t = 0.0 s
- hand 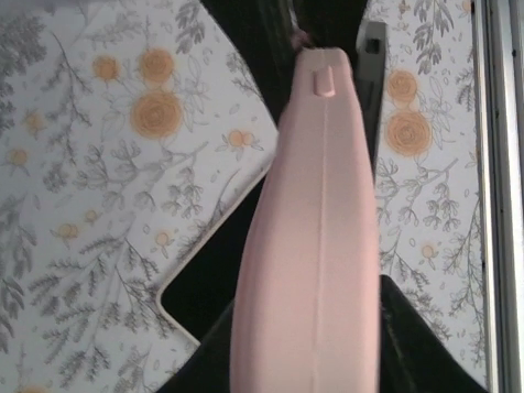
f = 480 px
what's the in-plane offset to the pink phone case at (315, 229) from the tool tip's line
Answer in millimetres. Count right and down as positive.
-1, -29
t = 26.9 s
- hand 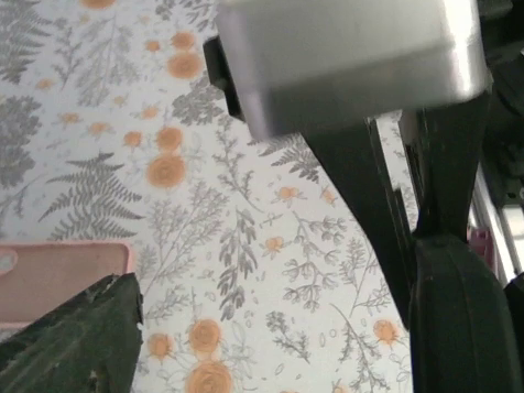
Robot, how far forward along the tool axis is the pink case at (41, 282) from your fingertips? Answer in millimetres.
258
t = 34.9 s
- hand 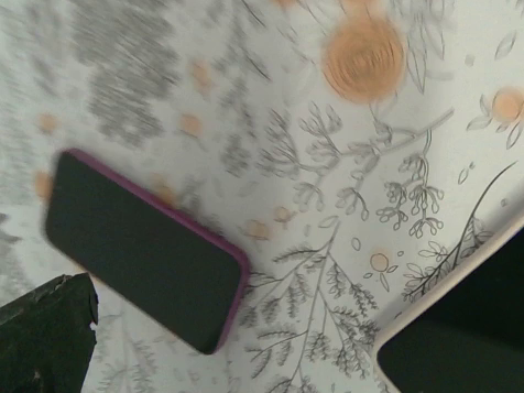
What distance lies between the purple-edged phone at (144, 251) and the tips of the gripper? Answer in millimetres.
214
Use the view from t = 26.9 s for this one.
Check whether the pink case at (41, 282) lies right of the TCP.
nope
